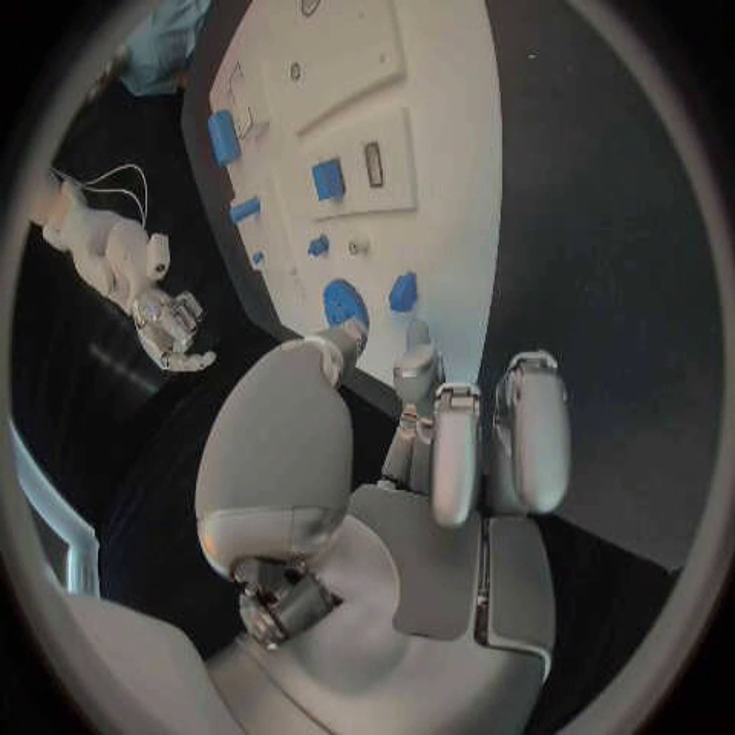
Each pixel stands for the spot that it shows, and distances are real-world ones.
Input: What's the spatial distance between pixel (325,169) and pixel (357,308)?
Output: about 4.0 inches
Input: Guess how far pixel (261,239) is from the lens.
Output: about 10.1 inches
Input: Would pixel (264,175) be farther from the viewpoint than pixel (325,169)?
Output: yes
